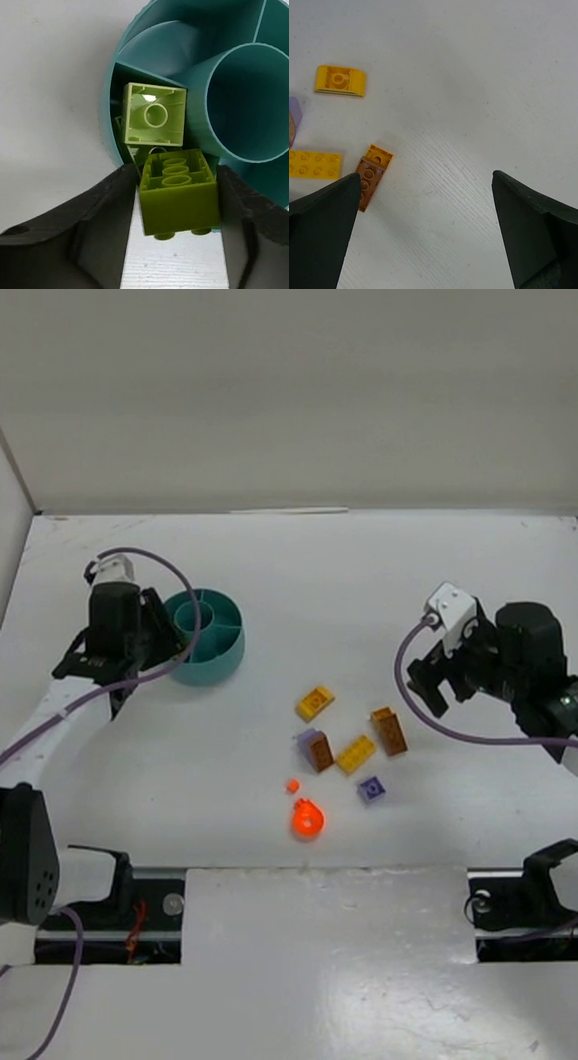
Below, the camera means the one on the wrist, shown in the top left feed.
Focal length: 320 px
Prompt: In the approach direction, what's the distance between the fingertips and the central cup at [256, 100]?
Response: 6.8 centimeters

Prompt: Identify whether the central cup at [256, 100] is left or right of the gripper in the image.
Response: Right

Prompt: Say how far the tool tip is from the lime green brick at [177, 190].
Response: 2.8 centimeters

